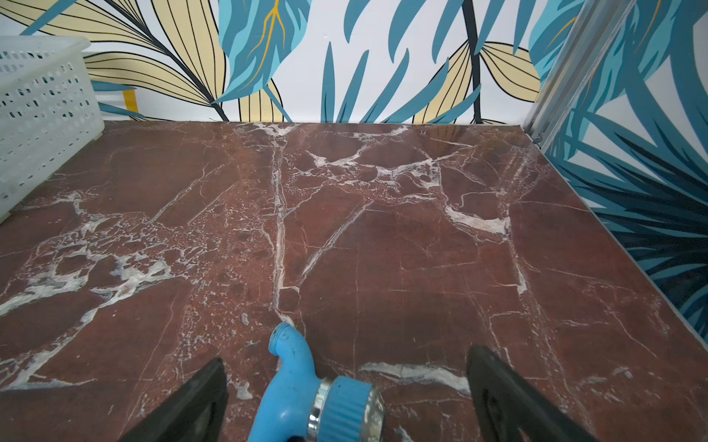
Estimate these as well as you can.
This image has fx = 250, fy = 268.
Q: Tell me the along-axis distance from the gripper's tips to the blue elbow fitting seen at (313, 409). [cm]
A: Measured along the approach axis, the fingertips are short of the blue elbow fitting by 1.4 cm.
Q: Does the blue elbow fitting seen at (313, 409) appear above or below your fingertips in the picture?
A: In the picture, the blue elbow fitting seen at (313, 409) is below the fingertips.
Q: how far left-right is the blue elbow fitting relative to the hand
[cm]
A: The arm's lateral step to align the jaws with the blue elbow fitting is 1.9 cm left.
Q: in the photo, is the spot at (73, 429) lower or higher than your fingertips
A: The spot at (73, 429) is lower in the photo.
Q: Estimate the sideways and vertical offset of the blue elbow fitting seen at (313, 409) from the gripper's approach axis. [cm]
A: To line the gripper up with the blue elbow fitting seen at (313, 409) in its own frame, it should move 1.9 cm left and 5.8 cm down.
